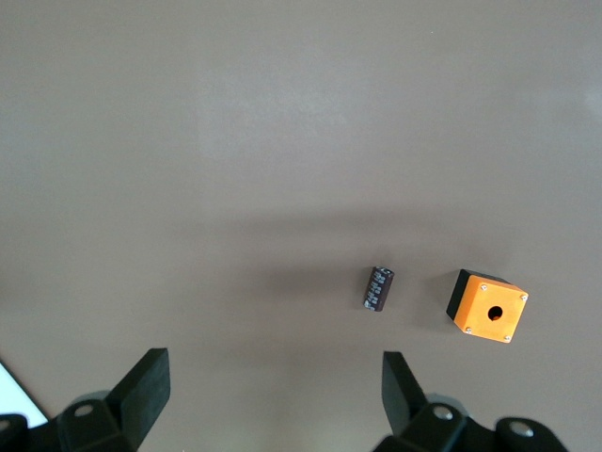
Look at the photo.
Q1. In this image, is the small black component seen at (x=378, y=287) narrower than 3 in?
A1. Yes.

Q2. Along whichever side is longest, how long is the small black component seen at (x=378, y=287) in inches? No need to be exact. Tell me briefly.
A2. Along its longest axis, the small black component seen at (x=378, y=287) measures 3 in.

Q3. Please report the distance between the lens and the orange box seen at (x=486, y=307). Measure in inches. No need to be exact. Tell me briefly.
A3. In this image, the depth of the orange box seen at (x=486, y=307) is roughly 20 in.

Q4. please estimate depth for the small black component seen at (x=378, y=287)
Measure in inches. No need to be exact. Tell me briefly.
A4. Looking through the camera, the small black component seen at (x=378, y=287) is about 21 in away.

